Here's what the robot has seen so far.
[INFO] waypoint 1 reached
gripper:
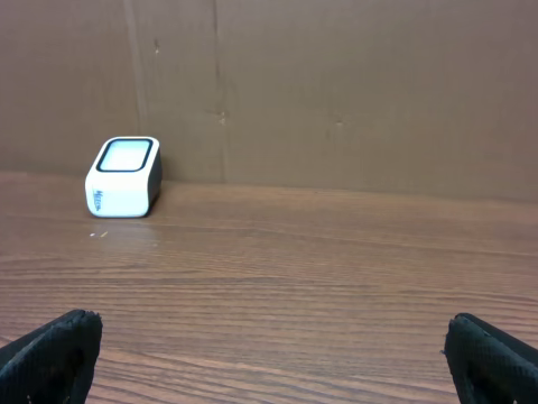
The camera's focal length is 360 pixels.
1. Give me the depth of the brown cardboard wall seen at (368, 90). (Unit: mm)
549
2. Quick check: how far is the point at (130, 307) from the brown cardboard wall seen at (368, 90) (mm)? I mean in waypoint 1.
440
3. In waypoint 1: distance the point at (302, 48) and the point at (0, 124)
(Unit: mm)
575
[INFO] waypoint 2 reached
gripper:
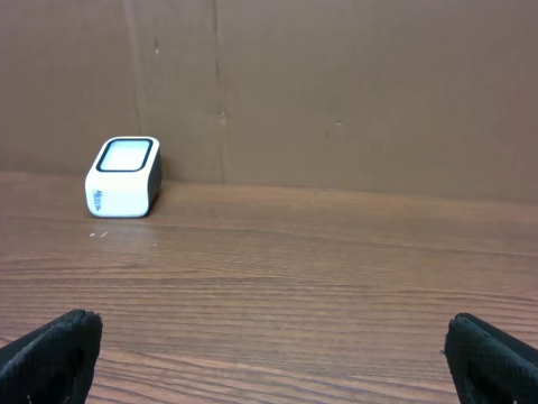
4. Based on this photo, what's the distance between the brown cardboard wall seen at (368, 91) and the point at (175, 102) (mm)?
313
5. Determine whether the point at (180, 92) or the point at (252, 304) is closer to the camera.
point at (252, 304)
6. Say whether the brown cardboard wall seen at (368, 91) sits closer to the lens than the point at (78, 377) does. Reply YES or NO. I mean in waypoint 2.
NO
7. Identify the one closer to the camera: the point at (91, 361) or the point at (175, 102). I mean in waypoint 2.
point at (91, 361)
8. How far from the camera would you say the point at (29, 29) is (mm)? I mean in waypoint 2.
592
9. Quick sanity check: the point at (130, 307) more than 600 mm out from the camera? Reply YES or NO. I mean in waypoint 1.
NO
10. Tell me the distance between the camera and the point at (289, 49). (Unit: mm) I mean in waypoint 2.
542
